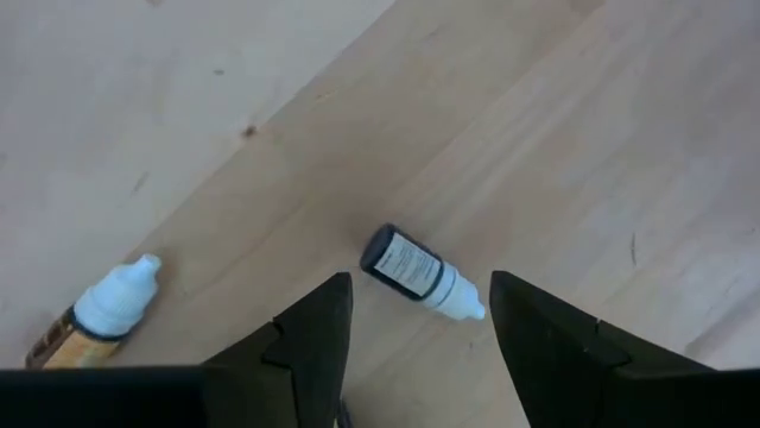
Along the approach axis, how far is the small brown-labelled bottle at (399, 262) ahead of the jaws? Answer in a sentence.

Counting only the direction the gripper points, the small brown-labelled bottle at (399, 262) is ahead of the jaw tips by 0.011 m.

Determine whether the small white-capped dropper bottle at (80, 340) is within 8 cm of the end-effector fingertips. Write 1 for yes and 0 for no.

0

